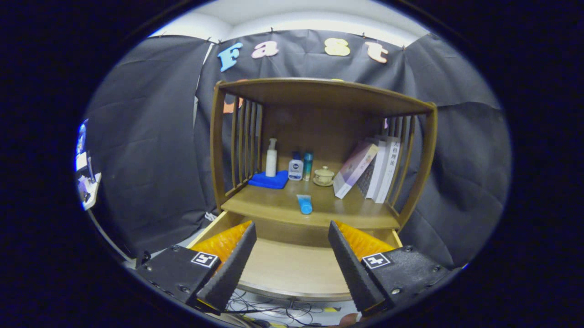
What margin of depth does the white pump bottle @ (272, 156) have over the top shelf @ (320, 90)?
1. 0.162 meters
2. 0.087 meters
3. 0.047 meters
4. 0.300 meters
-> 4.
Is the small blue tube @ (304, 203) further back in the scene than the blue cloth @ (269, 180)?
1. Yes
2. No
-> 2.
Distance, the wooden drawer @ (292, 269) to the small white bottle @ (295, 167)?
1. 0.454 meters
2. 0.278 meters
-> 1.
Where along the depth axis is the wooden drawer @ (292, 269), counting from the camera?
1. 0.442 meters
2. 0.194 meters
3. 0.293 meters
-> 3.
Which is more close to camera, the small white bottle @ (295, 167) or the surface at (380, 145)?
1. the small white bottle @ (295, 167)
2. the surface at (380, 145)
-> 2.
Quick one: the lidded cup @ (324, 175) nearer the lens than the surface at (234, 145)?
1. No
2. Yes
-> 1.
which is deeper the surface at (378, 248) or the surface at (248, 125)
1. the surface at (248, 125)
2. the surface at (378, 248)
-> 1.
